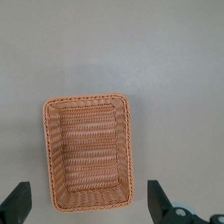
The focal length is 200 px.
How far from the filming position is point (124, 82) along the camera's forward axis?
2.020 feet

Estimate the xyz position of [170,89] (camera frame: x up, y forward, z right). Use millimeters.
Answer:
(71, 627, 184)

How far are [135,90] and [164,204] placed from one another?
520 millimetres

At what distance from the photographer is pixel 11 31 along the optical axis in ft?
1.898

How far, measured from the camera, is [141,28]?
0.604 m

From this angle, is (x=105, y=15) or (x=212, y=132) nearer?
(x=105, y=15)

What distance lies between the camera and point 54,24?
1.921 feet

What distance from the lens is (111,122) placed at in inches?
24.42

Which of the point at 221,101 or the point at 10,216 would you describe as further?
the point at 221,101

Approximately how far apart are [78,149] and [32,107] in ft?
0.638

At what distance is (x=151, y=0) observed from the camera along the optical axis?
598mm

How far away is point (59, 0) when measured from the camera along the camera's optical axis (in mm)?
580

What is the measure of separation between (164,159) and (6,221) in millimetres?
591

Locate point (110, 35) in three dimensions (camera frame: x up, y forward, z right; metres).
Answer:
(0.233, 0.599, -0.006)

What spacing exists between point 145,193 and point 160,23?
21.23 inches

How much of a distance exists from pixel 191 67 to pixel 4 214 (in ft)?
2.068

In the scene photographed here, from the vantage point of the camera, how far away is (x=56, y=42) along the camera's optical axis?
59.1cm

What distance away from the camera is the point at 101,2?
1.932 feet

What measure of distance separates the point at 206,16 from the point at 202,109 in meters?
0.285

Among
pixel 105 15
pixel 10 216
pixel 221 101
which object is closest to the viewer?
pixel 10 216

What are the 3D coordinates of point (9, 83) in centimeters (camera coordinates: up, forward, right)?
(8.9, 59.2, -31.6)

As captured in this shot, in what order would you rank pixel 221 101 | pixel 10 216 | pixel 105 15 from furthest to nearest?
1. pixel 221 101
2. pixel 105 15
3. pixel 10 216

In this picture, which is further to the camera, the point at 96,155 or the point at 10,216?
the point at 96,155
